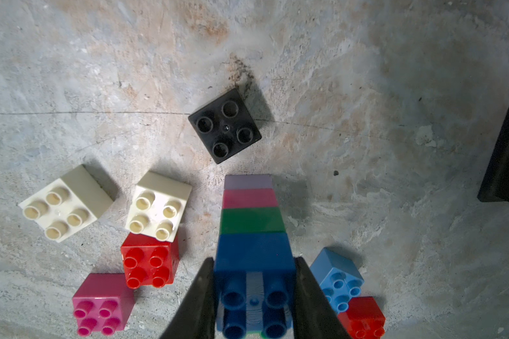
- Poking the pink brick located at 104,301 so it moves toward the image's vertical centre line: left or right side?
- Left
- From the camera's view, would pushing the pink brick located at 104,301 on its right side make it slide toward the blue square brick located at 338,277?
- No
